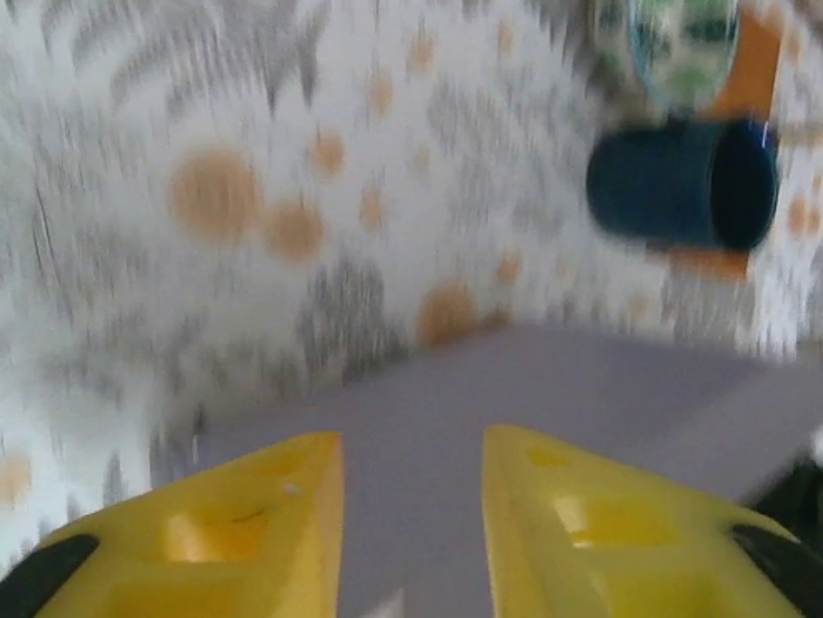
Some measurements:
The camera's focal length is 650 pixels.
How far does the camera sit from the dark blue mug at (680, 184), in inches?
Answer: roughly 14.5 inches
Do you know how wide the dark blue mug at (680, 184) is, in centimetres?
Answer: roughly 7.4 centimetres
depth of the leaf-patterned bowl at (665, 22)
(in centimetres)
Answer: roughly 44.1 centimetres
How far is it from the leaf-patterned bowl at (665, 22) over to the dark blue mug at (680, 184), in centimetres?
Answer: roughly 13.7 centimetres
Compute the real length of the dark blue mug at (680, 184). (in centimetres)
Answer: roughly 11.7 centimetres
